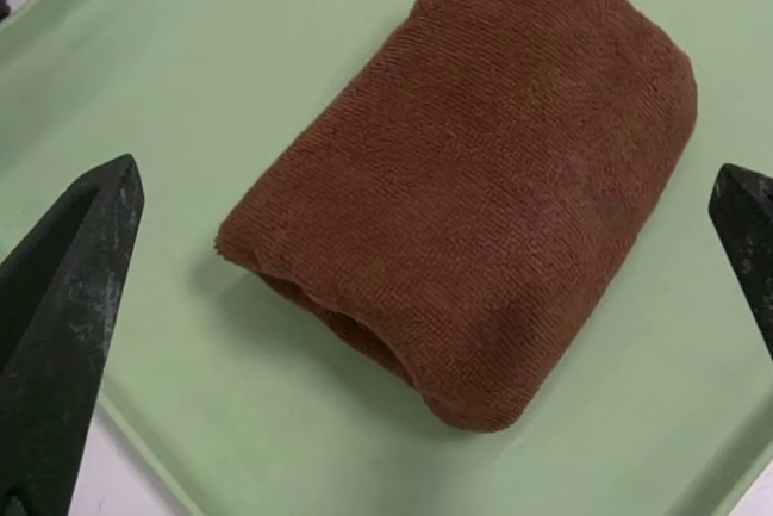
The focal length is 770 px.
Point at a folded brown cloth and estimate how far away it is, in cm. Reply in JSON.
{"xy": [465, 171], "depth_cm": 17.8}
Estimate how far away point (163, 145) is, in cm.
25.6
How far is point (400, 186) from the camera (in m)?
0.179
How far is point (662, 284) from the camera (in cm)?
22.1
